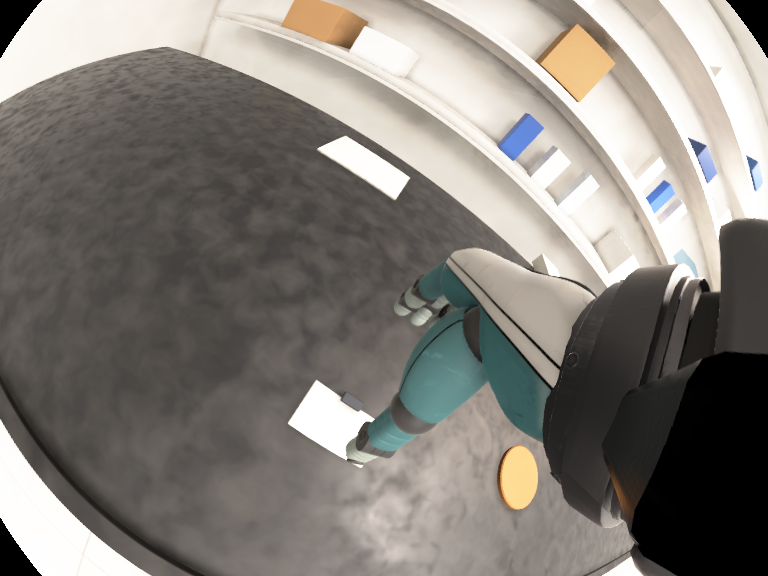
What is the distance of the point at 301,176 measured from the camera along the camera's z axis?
1.679 ft

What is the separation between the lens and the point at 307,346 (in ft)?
1.058

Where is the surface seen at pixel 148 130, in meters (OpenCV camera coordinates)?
(-0.506, -0.338, 0.349)

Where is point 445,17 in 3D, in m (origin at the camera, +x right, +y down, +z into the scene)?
(0.260, -1.142, 0.705)

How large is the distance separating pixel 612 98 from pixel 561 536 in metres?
1.713

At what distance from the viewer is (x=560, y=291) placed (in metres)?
0.062

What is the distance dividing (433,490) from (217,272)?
406 mm

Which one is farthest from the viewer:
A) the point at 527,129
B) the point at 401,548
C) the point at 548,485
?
the point at 527,129

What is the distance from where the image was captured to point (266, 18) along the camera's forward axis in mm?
869

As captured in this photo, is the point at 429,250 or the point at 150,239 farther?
the point at 429,250

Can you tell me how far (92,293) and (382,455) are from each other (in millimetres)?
364

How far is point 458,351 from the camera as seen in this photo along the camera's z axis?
0.276 feet

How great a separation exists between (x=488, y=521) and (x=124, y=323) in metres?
0.561

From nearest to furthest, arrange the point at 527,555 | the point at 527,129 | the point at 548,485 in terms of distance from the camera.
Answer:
the point at 527,555 < the point at 548,485 < the point at 527,129

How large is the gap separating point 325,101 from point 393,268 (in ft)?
4.202

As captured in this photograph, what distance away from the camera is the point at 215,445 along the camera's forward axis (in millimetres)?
200

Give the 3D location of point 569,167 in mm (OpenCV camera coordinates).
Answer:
(974, -633, 1083)

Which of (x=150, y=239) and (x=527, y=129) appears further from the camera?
(x=527, y=129)

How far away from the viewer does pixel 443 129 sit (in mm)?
1185

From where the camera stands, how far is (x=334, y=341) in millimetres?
347

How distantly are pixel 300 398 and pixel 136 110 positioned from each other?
761 millimetres

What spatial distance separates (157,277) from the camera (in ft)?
0.830

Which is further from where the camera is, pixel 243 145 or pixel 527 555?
pixel 243 145
